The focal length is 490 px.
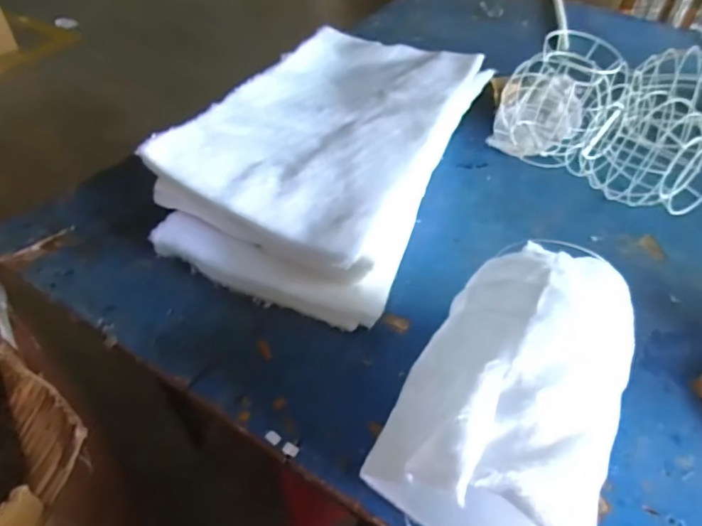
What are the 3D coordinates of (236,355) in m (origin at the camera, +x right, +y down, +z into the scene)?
(-0.112, 0.090, 0.477)

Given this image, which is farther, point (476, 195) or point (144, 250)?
point (476, 195)

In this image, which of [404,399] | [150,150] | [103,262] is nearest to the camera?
[404,399]

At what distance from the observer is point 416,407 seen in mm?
374

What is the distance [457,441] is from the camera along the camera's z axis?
0.994ft

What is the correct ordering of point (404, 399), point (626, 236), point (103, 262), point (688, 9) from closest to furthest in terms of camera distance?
point (404, 399)
point (103, 262)
point (626, 236)
point (688, 9)

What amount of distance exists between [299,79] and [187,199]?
255 mm

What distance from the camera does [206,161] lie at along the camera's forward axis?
1.709 feet

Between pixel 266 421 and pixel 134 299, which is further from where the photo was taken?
pixel 134 299

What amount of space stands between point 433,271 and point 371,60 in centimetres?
33.4

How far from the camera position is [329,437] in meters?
0.417

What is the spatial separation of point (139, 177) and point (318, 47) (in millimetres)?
321

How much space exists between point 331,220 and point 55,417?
0.312 meters

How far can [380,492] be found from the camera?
0.380 meters

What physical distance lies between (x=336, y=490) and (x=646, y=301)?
39.2 centimetres

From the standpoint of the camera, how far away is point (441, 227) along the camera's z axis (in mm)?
598

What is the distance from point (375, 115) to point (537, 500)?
0.458 metres

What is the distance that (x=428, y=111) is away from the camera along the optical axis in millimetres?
595

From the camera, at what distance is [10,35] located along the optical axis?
2.131m

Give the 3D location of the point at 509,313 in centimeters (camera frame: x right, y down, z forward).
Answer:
(11.7, 3.7, 36.1)

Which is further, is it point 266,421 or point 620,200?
point 620,200

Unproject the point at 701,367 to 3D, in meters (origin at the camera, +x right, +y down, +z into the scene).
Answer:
(0.341, 0.101, 0.475)

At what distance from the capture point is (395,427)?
0.383m
